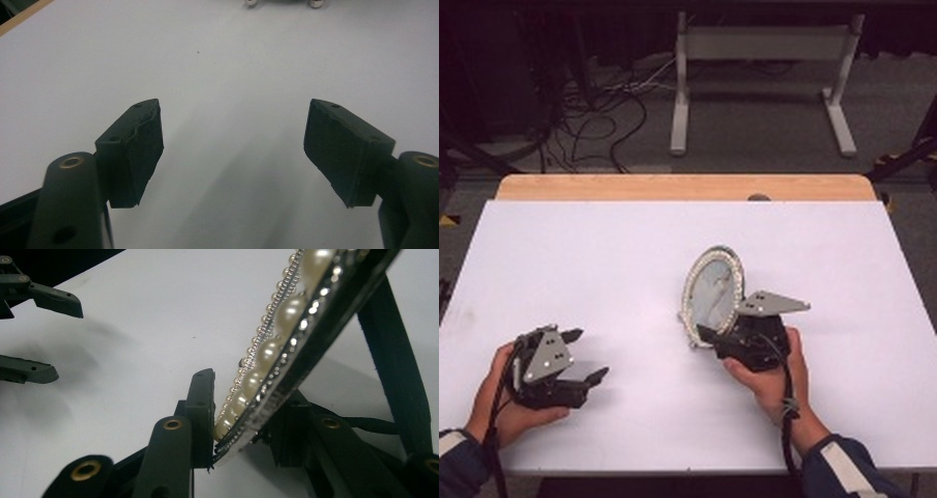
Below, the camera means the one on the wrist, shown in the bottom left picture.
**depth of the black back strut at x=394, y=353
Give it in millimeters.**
Roughly 89 mm

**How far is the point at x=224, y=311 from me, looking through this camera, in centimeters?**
Roughly 24.2 cm

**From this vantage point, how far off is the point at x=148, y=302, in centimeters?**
Roughly 28.6 cm

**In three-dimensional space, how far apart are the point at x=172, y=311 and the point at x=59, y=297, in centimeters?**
Roughly 10.8 cm

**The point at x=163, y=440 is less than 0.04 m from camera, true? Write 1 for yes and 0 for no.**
0

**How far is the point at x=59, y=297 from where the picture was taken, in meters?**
Roughly 0.204 m

